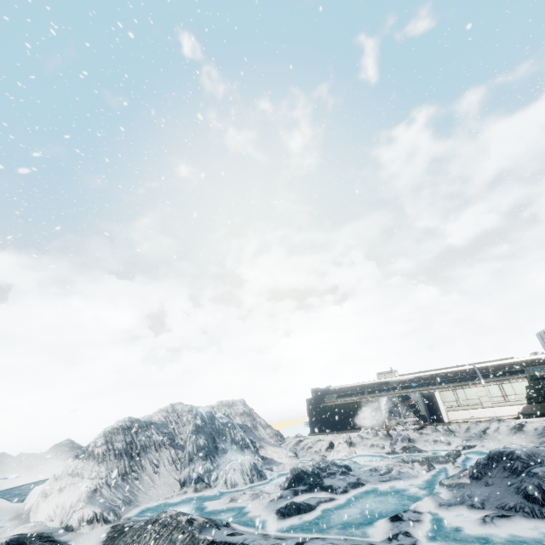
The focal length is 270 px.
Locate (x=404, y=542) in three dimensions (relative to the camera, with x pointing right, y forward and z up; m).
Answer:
(4.28, 8.88, -8.81)

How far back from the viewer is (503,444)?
62.4 ft

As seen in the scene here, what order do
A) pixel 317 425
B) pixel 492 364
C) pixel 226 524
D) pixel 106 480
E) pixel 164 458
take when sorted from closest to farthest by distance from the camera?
pixel 226 524 < pixel 106 480 < pixel 164 458 < pixel 492 364 < pixel 317 425

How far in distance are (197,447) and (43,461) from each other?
116ft

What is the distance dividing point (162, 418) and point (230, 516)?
14.7 m

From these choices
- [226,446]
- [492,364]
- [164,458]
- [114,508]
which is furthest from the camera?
[492,364]

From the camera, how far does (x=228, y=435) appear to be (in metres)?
25.0

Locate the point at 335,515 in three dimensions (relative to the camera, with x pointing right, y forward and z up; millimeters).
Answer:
(2932, 12594, -11236)

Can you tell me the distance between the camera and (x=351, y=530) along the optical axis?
1070cm

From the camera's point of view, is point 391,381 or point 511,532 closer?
point 511,532

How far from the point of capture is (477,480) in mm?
12344

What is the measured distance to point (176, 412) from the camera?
91.2 feet

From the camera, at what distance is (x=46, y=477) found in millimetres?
33094

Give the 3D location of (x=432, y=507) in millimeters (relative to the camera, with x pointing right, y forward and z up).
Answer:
(6720, 11469, -9910)

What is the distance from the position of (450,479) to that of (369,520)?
519 cm

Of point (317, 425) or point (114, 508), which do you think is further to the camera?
point (317, 425)

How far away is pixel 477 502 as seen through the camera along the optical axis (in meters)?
10.8

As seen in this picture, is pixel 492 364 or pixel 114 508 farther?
pixel 492 364

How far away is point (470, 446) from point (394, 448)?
5.42 metres

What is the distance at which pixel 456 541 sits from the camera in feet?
30.3

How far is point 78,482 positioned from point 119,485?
2456 millimetres

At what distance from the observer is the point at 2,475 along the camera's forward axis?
3959 centimetres

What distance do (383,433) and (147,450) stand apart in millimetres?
20040
